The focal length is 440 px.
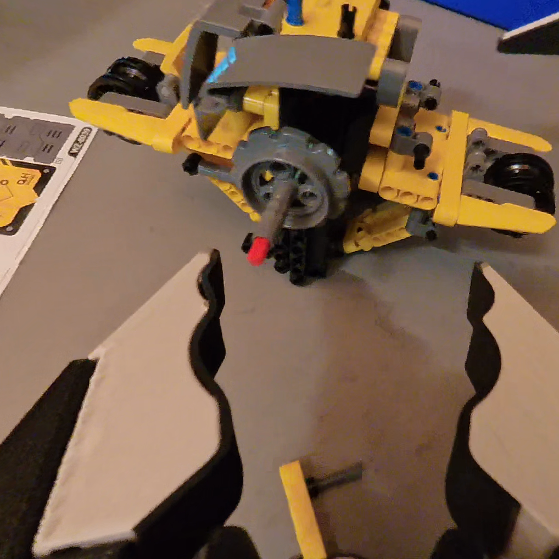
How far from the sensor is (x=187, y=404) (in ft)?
0.27

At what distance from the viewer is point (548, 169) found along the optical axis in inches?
6.86

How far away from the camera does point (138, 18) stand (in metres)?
0.37

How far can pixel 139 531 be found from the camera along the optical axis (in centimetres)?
6.3

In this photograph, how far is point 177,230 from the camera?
0.25m

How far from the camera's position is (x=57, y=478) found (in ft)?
0.24

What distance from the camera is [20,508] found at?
0.227 ft

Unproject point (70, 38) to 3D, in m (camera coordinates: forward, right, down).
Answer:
(0.352, -0.140, -0.168)

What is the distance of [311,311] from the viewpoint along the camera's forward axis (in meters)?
0.22

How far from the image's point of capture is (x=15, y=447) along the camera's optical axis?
0.260 ft

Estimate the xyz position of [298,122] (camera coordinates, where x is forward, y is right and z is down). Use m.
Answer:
(0.152, 0.009, -0.052)
